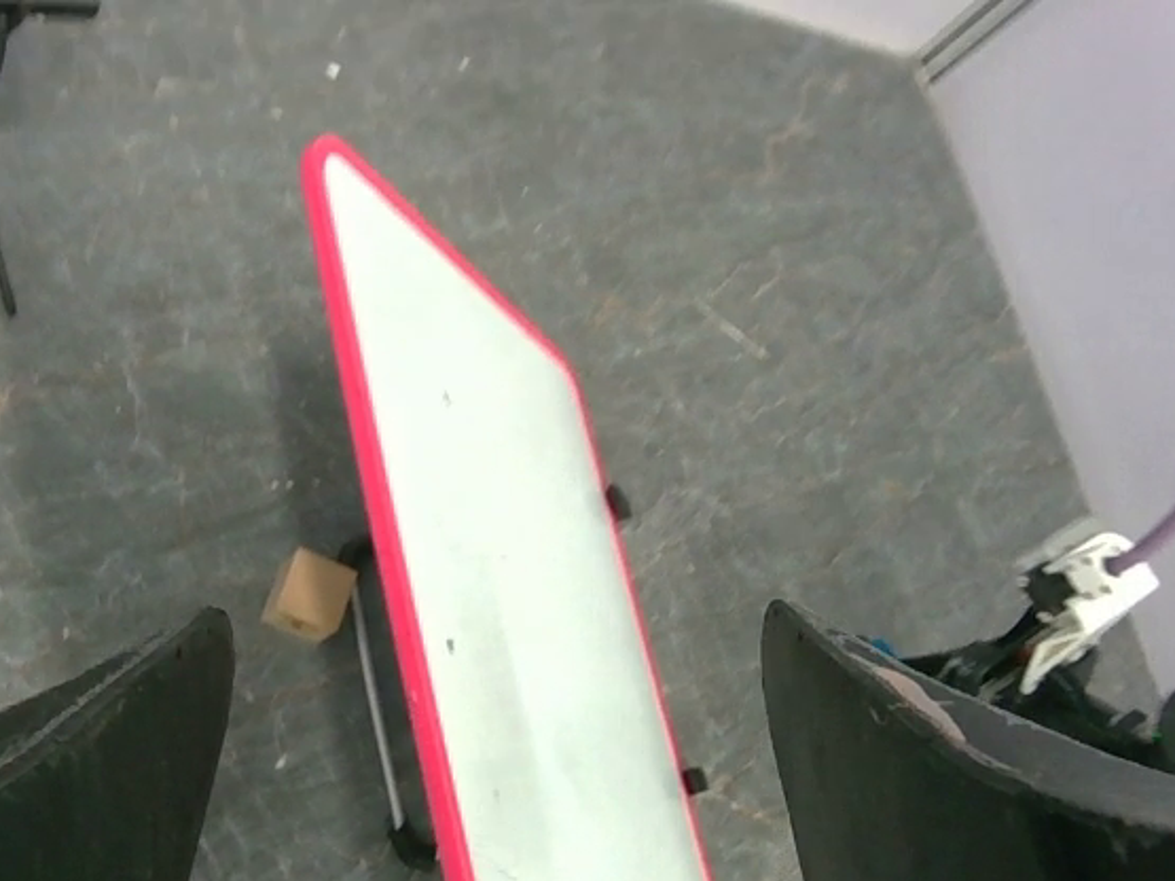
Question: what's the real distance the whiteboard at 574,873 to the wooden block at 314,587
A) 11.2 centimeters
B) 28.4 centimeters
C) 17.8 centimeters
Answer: C

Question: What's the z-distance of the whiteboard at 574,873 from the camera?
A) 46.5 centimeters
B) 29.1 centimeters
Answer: B

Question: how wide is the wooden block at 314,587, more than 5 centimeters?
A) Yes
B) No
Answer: B

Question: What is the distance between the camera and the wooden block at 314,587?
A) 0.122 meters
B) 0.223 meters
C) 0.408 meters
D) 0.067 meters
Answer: C

